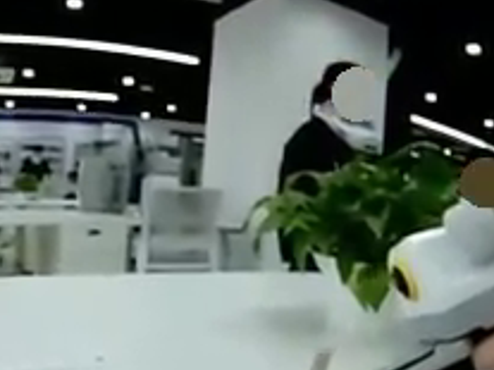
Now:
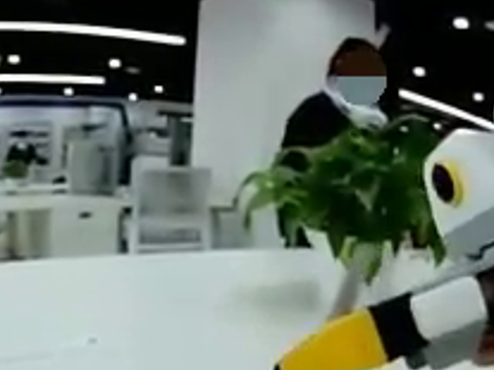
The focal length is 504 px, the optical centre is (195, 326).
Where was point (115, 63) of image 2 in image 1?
[129, 80]
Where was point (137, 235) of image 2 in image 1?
[146, 254]
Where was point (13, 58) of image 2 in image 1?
[27, 72]
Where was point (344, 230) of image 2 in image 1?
[354, 256]
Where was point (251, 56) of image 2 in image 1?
[264, 78]
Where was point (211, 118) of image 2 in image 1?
[222, 139]
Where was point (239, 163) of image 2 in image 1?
[251, 186]
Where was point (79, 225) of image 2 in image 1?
[88, 242]
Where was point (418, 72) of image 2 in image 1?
[430, 98]
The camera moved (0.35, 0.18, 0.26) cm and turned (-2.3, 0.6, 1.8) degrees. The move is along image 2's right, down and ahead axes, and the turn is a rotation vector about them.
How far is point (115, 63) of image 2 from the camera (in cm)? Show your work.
Same point in image 1: (129, 80)
Lens distortion: too large to triangulate
Depth by eye ≈ 463.5 cm
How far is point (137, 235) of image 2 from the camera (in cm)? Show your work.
Same point in image 1: (146, 254)
Lens distortion: small
Corrected for the turn = (146, 254) rotated by (2.3, -0.6, -1.8) degrees = (138, 235)
Shift in x = 138 - 137 = 1 px, too small to triangulate
Depth by eye ≈ 295.3 cm
